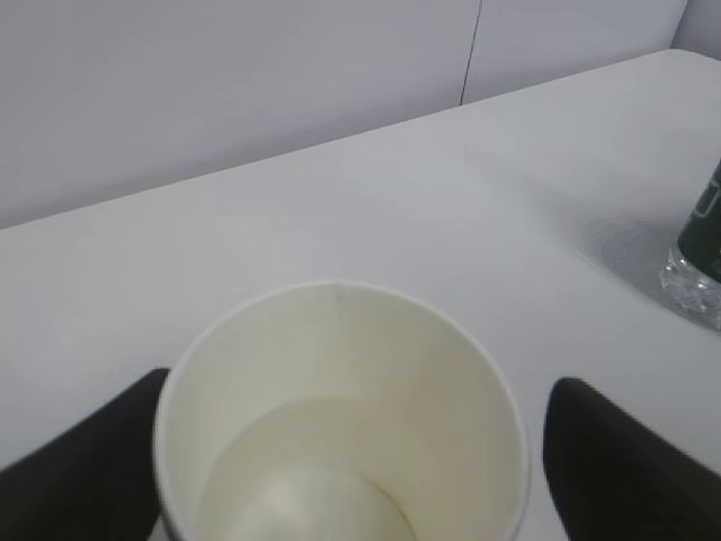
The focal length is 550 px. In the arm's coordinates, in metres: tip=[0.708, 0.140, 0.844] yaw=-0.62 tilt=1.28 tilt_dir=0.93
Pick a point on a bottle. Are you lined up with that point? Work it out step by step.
Bottle: pixel (692, 271)
Where the gripper would land if it went straight down: (356, 526)
Error right in the image ~ 0.162 m
Error up in the image ~ 0.134 m
Image right, in the arm's axes = (cos(yaw), sin(yaw)) = (cos(-0.62), sin(-0.62)) = (0.814, -0.581)
Image up, in the arm's axes = (-sin(yaw), cos(yaw)) = (0.581, 0.814)
Move = error right * image right + error up * image up = 0.162 * (0.814, -0.581) + 0.134 * (0.581, 0.814) = (0.210, 0.015) m
Goal = tip + move = (0.708, 0.140) + (0.210, 0.015) = (0.918, 0.155) m
Length of the move = sqrt(0.210**2 + 0.015**2) = 0.211 m
Lined up (within 0.02 m)? 0.211 >= 0.02, so no
